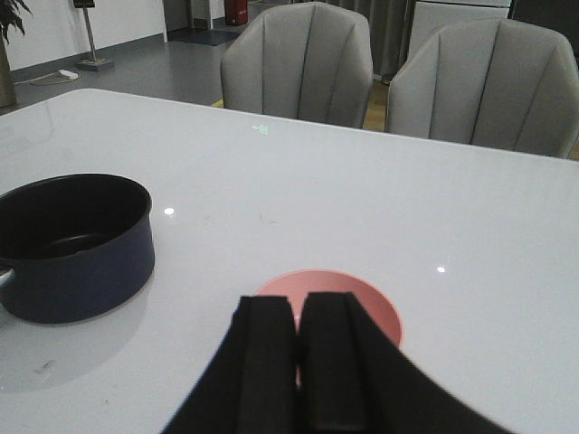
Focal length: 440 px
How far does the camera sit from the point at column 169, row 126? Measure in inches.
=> 35.5 in from the camera.
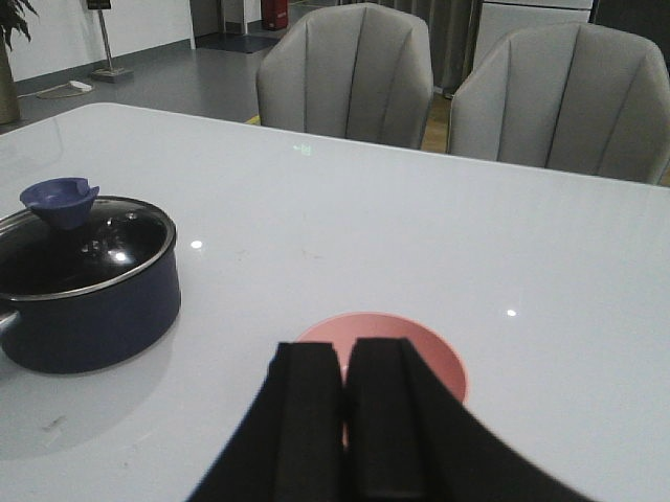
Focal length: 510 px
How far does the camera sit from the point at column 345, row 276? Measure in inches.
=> 22.6 in from the camera.
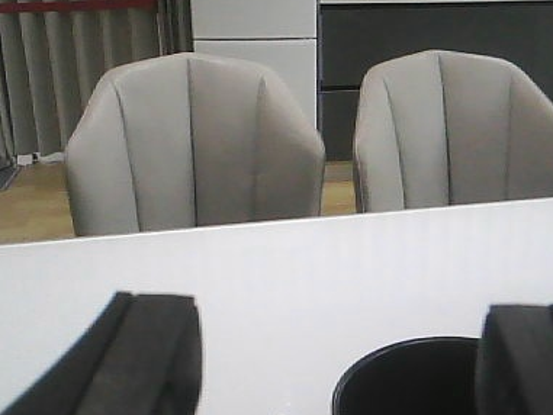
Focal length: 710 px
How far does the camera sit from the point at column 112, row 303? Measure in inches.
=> 4.1 in from the camera.
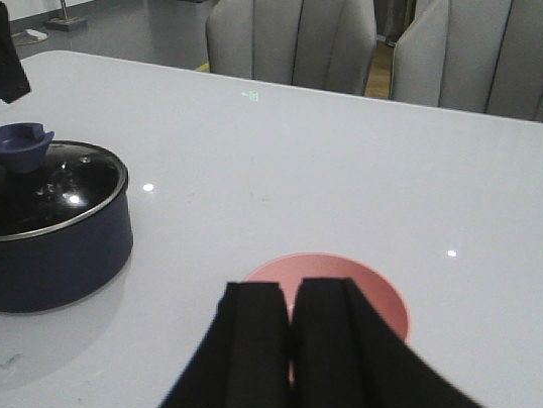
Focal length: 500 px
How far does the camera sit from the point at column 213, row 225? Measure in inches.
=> 22.0 in from the camera.
